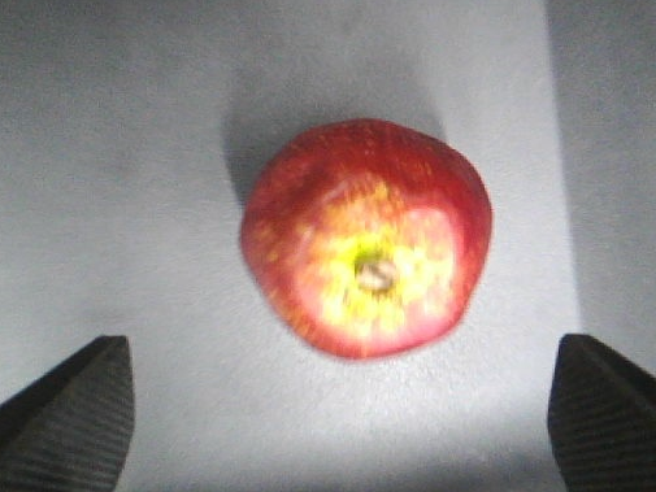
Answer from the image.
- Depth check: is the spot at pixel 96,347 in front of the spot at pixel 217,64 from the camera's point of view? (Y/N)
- Y
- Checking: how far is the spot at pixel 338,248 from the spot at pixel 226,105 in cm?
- 7.6 centimeters
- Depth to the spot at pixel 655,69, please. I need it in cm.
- 21.3 centimeters
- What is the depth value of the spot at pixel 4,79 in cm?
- 21.0 centimeters
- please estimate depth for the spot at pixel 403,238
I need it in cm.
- 16.5 centimeters
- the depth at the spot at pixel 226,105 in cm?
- 21.3 centimeters
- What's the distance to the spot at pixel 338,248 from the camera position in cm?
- 16.7 centimeters
